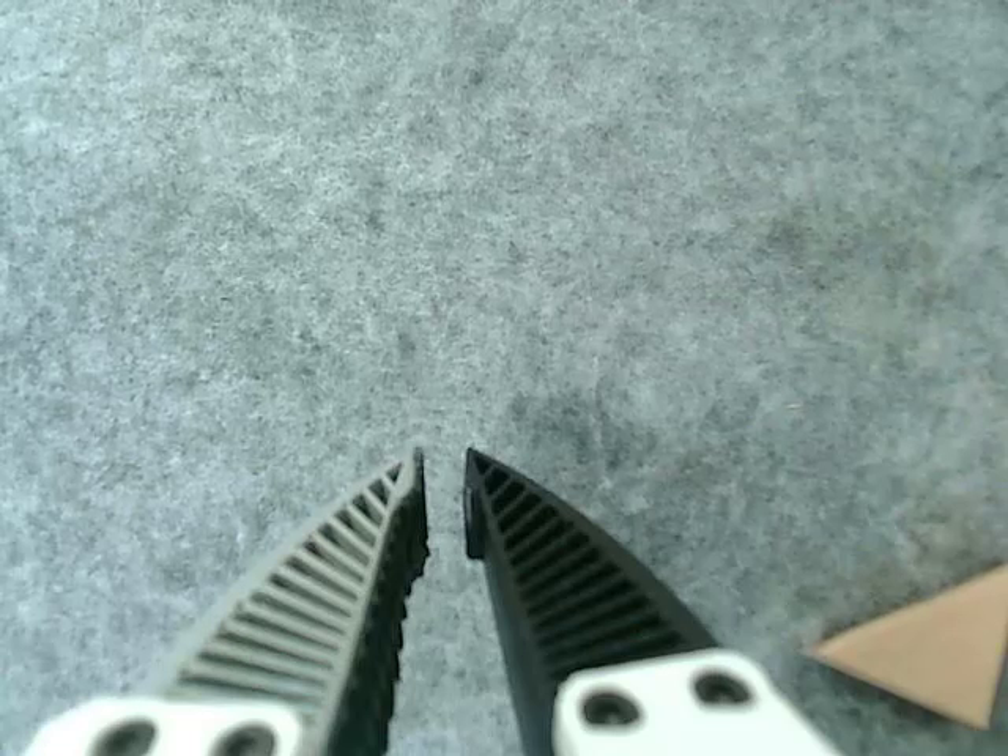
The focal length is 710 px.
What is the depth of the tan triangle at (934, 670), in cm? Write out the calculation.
Physical span ≈ 2.3 cm
Endpoints: (907, 606), (955, 721)
Apparent span = √((955 − 907)² + (721 − 606)²) = 125 px
Distance from the camera = focal length × physical span / apparent span = 710 × 2.3 / 125 = 13.1 cm
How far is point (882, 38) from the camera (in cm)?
17.0
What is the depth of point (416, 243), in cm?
16.7
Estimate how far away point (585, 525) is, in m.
0.105
